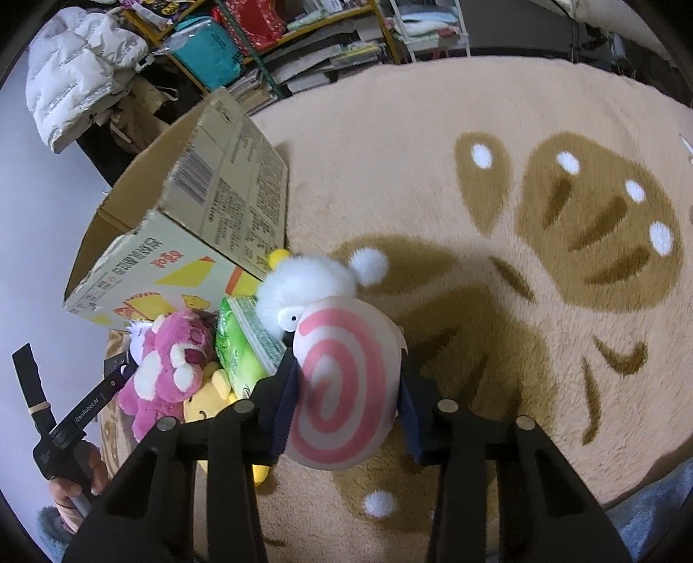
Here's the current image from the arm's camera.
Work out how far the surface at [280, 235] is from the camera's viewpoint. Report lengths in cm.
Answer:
Roughly 20.2 centimetres
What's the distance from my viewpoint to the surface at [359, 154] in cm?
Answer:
Roughly 21.9 centimetres
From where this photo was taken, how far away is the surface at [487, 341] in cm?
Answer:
Roughly 13.6 centimetres
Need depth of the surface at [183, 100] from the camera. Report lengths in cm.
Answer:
Roughly 74.6 centimetres
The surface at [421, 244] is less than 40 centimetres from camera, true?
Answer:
Yes
